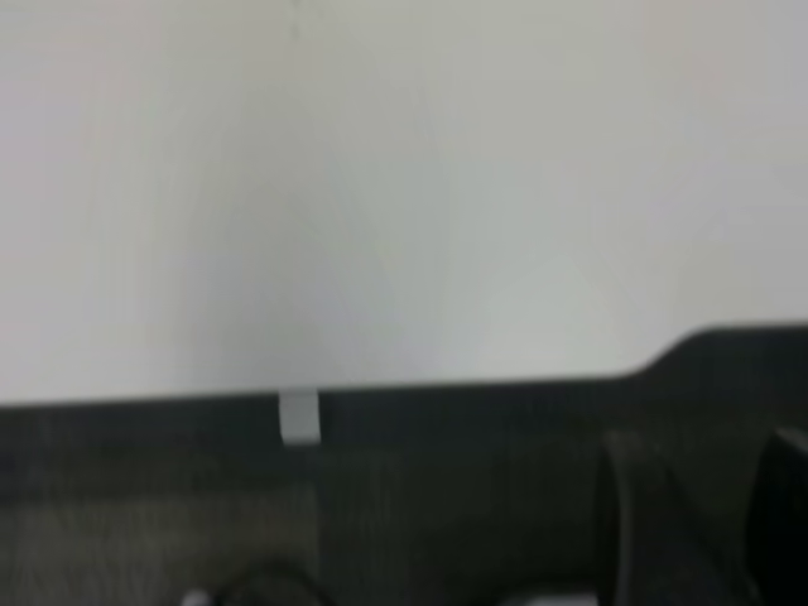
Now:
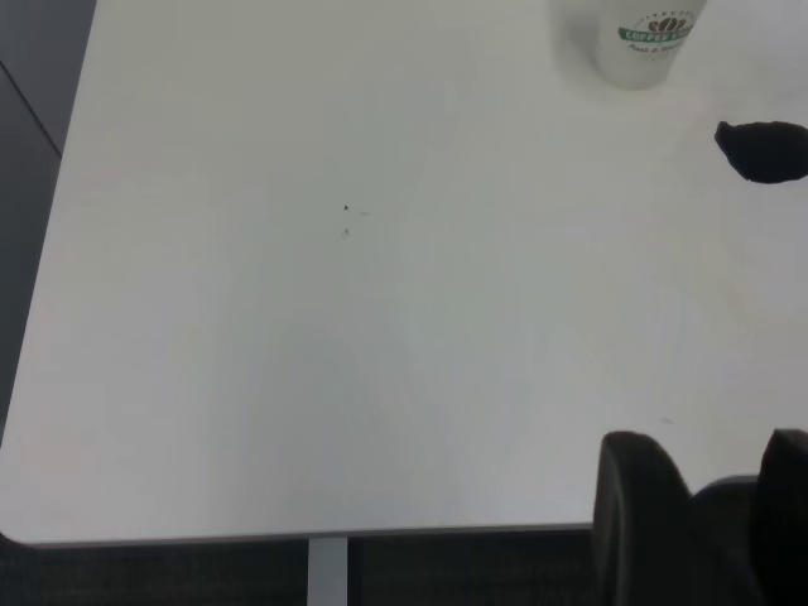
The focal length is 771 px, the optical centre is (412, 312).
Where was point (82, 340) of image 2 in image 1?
[1, 178]
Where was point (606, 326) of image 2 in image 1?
[588, 161]
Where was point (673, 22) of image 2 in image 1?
out of view
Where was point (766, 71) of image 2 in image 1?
out of view
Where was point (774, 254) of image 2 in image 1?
[778, 75]
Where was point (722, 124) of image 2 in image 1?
out of view
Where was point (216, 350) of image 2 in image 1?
[155, 190]
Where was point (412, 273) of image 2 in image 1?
[374, 98]
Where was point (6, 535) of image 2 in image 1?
out of view
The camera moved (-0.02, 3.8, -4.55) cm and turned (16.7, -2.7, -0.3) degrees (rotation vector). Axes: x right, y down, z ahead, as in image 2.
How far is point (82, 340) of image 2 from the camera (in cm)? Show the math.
Match in image 1: (1, 178)
Lens distortion: small
Corrected for the turn = (1, 178) rotated by (-16.7, 2.7, 0.3) degrees = (50, 403)
Disparity in y = 403 - 340 = 63 px
Pixels from centre = 403 - 312 = 91 px
Depth = (focal length * move down - pixels from centre * move ahead) / disparity = (771 * 3.8 - 91 * (-4.55)) / 63 = (2929.8 - (-414.05)) / 63 = 3343.85 / 63 = 53.1 cm
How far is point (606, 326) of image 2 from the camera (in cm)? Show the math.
Match in image 1: (588, 161)
Lens distortion: small
Corrected for the turn = (588, 161) rotated by (-16.7, 2.7, 0.3) degrees = (624, 388)
Disparity in y = 388 - 326 = 62 px
Pixels from centre = 388 - 312 = 76 px
Depth = (focal length * move down - pixels from centre * move ahead) / disparity = (771 * 3.8 - 76 * (-4.55)) / 62 = (2929.8 - (-345.8)) / 62 = 3275.6 / 62 = 52.8 cm
